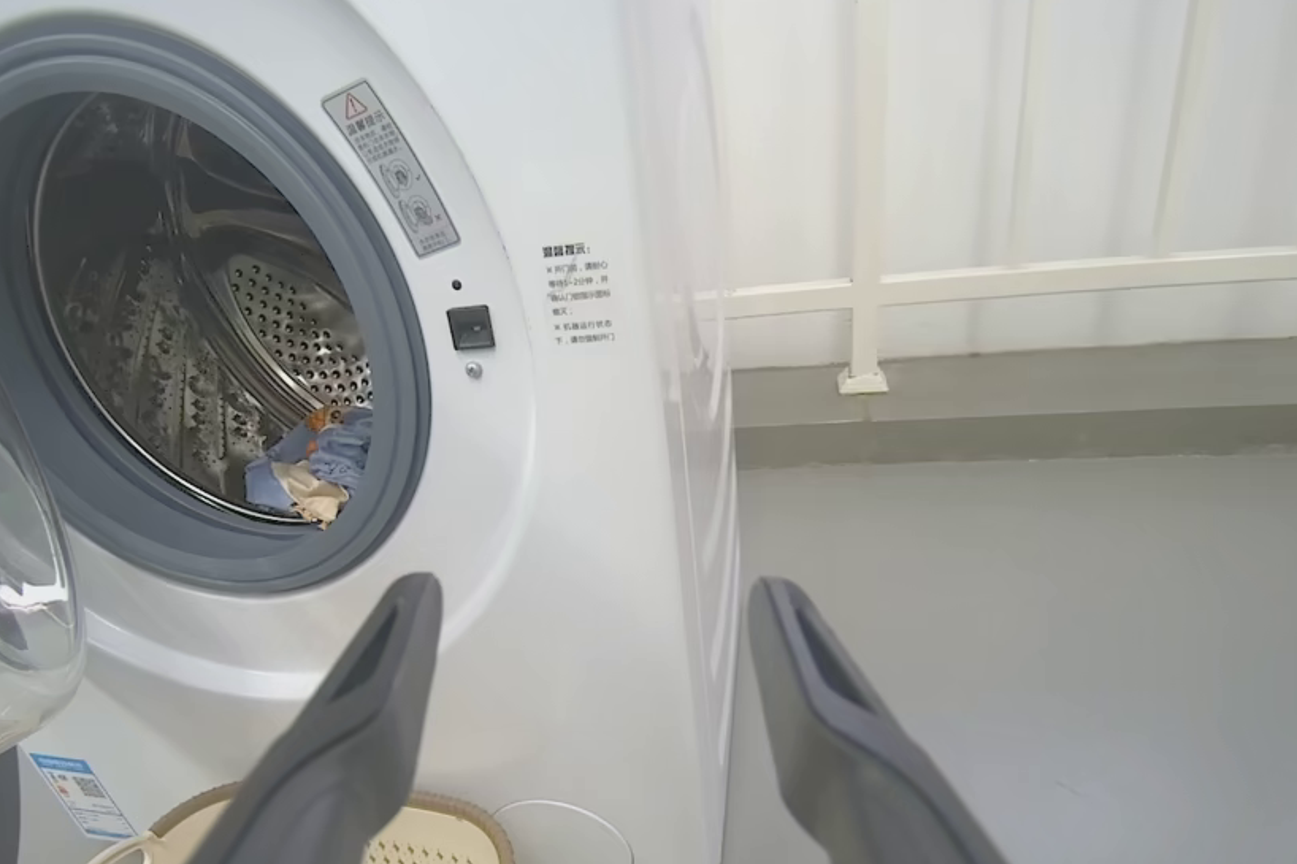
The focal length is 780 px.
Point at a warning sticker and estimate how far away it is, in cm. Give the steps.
Position in the image: (357, 110)
Edges: (344, 90), (443, 247)
Size in the image = √((443 − 344)² + (247 − 90)²) = 186 px
Actual size ≈ 8.0 cm
Distance = focal length × actual size / size in the image = 780 × 8.0 / 186 = 33.5 cm
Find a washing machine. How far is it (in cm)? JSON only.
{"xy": [279, 149], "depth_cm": 35.9}
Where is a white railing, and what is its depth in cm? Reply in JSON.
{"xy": [864, 292], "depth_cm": 104.5}
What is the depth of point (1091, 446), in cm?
98.4
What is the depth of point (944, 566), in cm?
86.3
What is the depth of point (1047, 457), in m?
1.003
